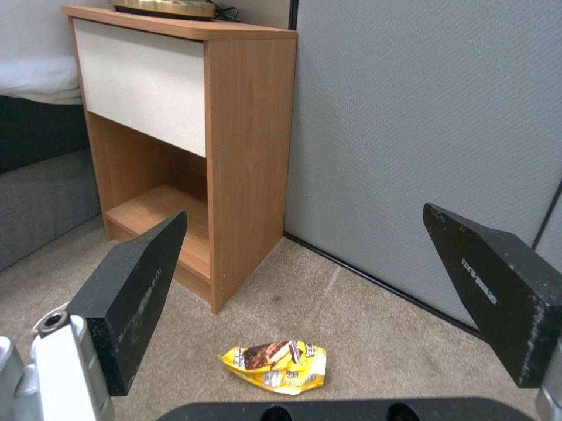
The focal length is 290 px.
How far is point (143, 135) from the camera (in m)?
0.778
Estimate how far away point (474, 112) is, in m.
0.530
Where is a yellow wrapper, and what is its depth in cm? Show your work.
Position in the image: (276, 365)
Edges: (226, 368), (325, 368)
Size in the image = 325 - 226 = 99 px
Physical size ~ 17.7 cm
Depth = focal length * physical size / size in the image = 290 * 17.7 / 99 = 51.8 cm
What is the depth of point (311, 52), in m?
0.664
